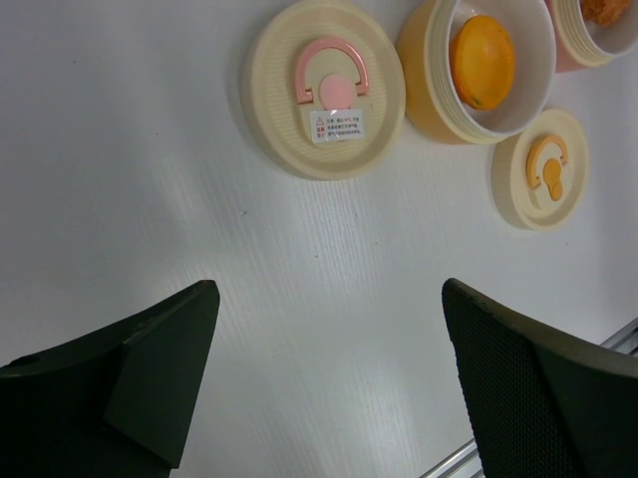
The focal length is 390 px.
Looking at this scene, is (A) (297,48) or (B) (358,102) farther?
(B) (358,102)

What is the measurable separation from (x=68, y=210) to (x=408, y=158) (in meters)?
0.233

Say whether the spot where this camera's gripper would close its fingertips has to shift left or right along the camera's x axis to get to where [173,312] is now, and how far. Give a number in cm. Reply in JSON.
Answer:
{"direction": "left", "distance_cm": 4.4}

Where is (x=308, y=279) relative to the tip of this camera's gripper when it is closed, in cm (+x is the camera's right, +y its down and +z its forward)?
(-1.2, 1.0, 13.6)

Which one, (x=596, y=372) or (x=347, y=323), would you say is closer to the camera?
(x=596, y=372)

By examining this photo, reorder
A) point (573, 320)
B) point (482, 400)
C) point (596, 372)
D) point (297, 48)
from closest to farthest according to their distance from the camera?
point (596, 372) < point (482, 400) < point (297, 48) < point (573, 320)

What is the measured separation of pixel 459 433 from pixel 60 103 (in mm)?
427

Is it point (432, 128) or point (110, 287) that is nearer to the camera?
point (110, 287)

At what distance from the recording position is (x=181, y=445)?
11.6 cm

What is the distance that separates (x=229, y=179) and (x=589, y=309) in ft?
1.481

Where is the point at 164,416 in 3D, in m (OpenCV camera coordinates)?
(-0.043, 0.048, 0.104)

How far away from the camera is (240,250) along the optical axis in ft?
0.850

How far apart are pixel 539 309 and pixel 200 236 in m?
0.363

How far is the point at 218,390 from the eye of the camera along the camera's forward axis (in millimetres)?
267

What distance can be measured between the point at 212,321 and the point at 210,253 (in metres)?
0.113

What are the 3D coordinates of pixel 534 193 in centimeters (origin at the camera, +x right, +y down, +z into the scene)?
(19.7, -4.3, 36.1)

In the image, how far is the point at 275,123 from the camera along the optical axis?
243 mm

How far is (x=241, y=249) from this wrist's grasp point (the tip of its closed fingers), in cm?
12.4

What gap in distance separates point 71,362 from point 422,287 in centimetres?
29.5

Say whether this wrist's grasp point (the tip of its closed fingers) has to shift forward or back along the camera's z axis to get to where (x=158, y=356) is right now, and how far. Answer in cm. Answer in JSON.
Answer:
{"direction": "back", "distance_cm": 4.9}

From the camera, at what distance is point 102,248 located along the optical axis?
0.222 meters

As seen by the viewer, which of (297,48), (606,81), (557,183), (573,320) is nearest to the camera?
(297,48)

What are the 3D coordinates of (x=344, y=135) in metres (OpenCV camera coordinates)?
(0.014, -0.070, 0.261)

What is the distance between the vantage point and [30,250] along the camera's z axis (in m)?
0.207

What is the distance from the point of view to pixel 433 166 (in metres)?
0.321

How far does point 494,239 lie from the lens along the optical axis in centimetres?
36.8

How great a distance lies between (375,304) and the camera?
316 mm
